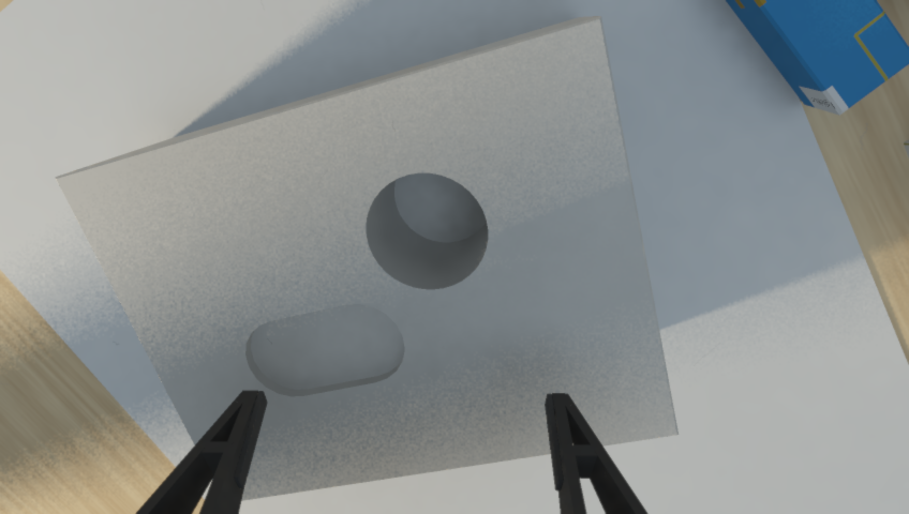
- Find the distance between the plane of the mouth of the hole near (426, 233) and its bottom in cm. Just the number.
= 3.5
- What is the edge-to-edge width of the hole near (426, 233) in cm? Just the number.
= 3.0
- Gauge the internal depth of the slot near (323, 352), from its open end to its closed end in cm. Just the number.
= 0.3
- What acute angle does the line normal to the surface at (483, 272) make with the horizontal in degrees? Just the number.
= 89
